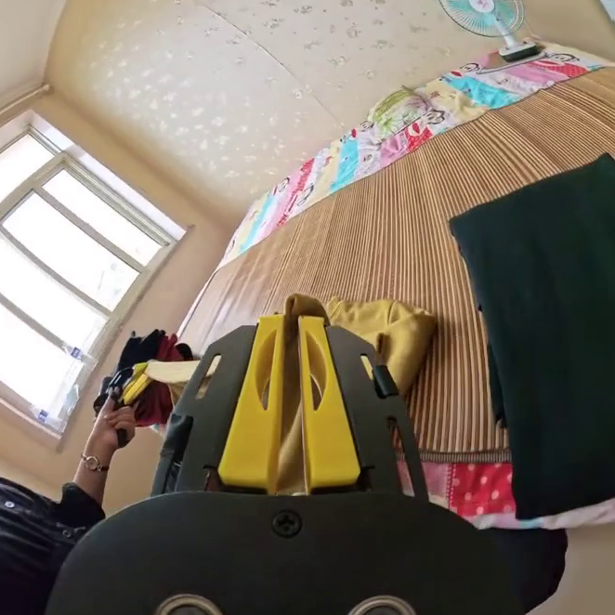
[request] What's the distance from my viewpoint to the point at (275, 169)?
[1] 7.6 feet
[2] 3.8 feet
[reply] 1
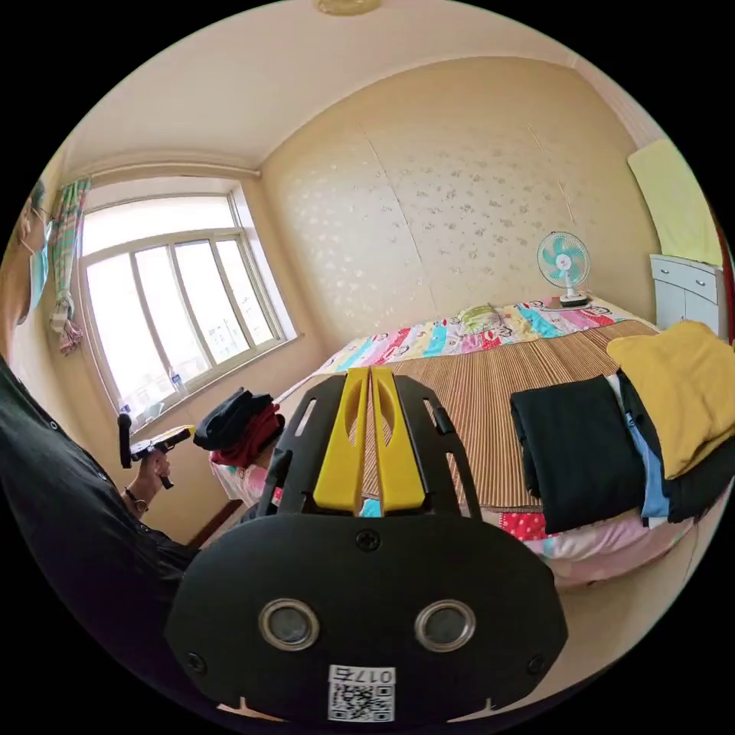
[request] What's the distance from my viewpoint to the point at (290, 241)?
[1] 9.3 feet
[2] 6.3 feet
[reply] 1
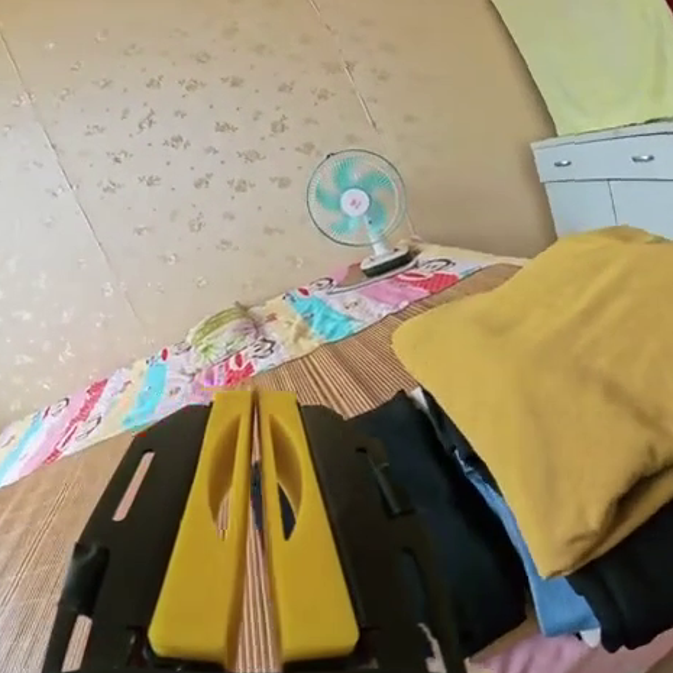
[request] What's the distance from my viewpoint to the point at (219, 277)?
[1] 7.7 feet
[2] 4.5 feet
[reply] 1
